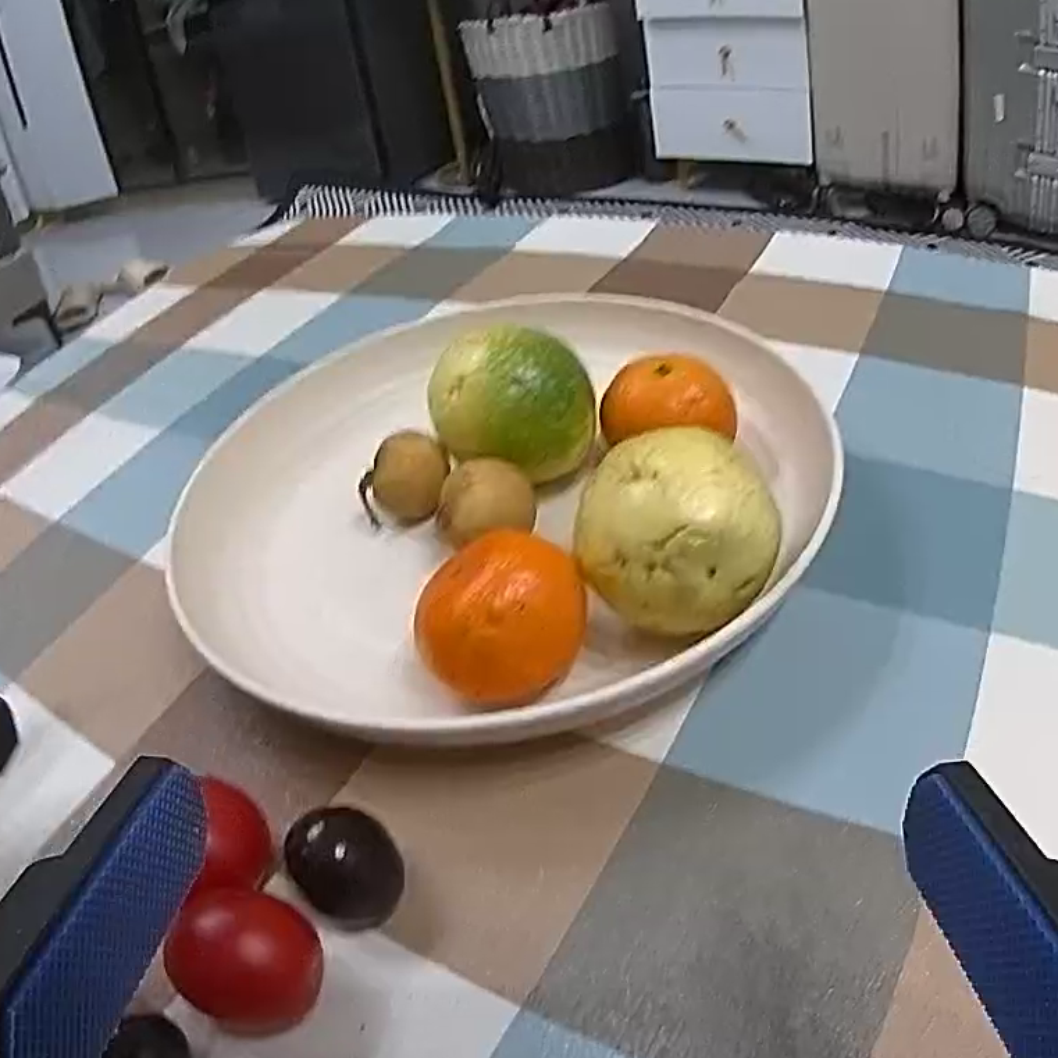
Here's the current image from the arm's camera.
Which horizontal direction in the frame leads the red tomato seen at <241, 958> to the orange seen at <503, 606>?
1) left 2) right
2)
Which direction on screen, down or up, brings the red tomato seen at <241, 958> to the plate seen at <288, 594>?
1) down 2) up
2)
Does the orange seen at <503, 606> have a width below 10 cm?
1) Yes 2) No
1)
Is the red tomato seen at <241, 958> closer to the camera than the plate seen at <288, 594>? Pick closer if so, farther if not.
1) farther 2) closer
2)
pick left or right: which way must the plate seen at <288, 594> move to be horizontally centred in the image?
1) right 2) left
1)
